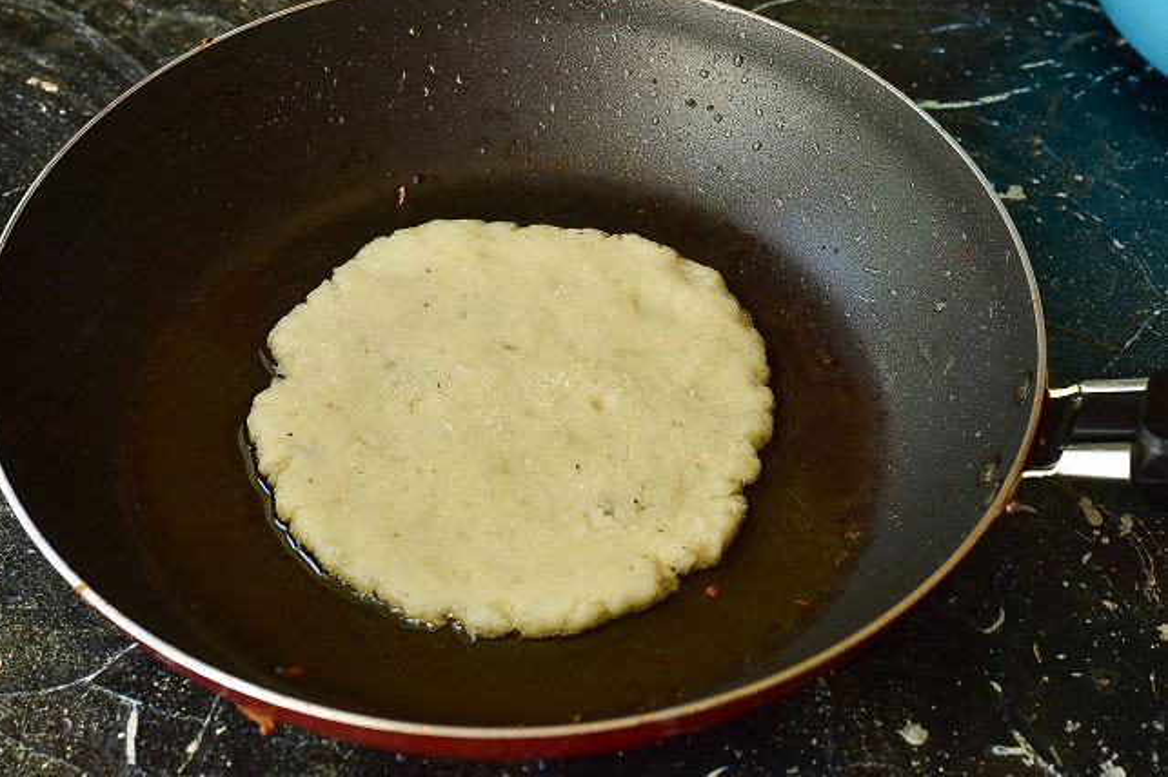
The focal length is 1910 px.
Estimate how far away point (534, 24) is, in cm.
54.3
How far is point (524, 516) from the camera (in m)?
0.460
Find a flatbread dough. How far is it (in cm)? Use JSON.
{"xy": [513, 422], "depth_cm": 48.0}
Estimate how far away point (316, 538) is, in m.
0.458
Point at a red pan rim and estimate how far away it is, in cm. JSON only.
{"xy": [509, 736], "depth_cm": 37.7}
